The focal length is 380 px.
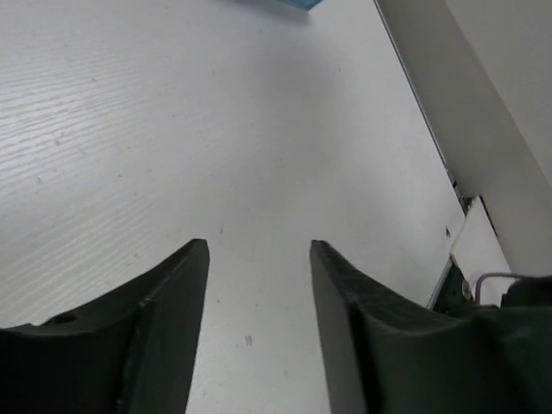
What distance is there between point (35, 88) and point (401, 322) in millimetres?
233

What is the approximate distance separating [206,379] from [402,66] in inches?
21.50

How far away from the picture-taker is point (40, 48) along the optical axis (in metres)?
0.219

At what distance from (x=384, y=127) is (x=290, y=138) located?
0.194 meters

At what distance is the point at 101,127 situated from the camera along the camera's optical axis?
0.769ft

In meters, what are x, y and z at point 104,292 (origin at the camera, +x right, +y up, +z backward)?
(-0.099, -0.049, -0.216)

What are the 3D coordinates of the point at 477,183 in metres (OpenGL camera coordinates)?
(0.362, 0.043, -0.678)

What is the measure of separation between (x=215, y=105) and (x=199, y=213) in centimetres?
9.1

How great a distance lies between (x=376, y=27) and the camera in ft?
1.787

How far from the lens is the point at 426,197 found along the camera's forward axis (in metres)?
0.541

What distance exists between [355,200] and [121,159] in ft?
0.840

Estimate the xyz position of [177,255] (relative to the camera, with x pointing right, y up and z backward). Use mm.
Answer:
(-32, -16, -122)

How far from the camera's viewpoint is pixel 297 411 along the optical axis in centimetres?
29.7

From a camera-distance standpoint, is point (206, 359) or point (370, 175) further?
point (370, 175)

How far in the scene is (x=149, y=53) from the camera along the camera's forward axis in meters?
0.270

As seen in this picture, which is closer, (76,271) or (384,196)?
(76,271)

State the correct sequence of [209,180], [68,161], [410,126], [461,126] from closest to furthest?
1. [68,161]
2. [209,180]
3. [410,126]
4. [461,126]

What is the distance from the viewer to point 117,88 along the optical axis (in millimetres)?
247

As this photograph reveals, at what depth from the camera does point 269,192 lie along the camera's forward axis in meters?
0.326

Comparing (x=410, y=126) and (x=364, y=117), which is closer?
(x=364, y=117)

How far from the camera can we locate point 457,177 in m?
0.691

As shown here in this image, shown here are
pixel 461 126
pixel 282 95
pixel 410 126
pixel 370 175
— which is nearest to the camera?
pixel 282 95

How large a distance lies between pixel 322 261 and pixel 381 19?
0.552m
